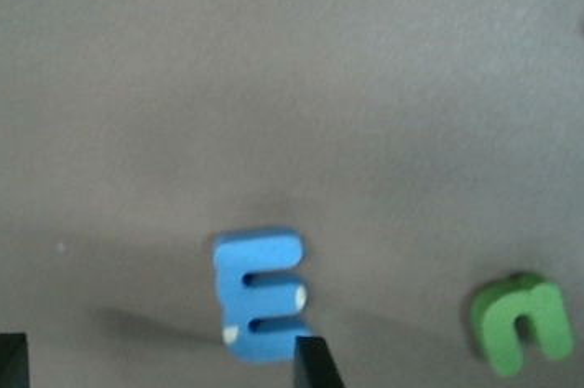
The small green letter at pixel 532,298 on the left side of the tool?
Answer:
No.
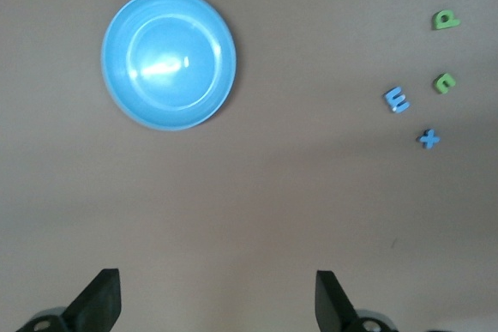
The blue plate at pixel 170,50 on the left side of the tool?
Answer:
Yes.
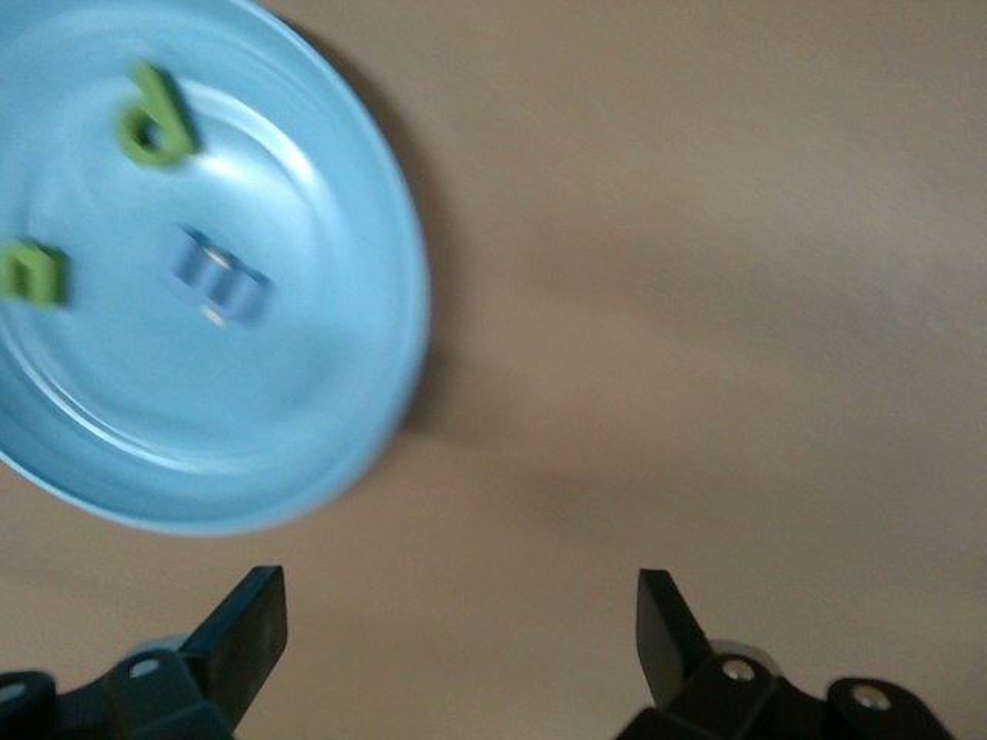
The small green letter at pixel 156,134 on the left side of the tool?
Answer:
Yes.
